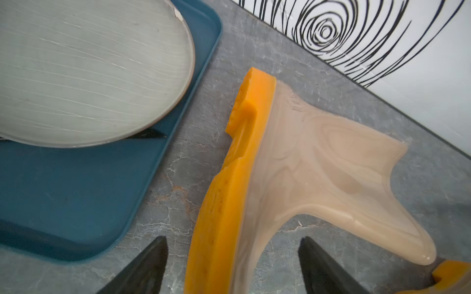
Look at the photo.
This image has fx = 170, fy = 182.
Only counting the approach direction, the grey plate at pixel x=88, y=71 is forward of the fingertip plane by 12 cm.
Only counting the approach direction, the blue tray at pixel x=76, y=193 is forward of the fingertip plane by 5 cm.
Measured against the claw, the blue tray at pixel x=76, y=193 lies left.
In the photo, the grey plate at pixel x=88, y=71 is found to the left of the gripper.
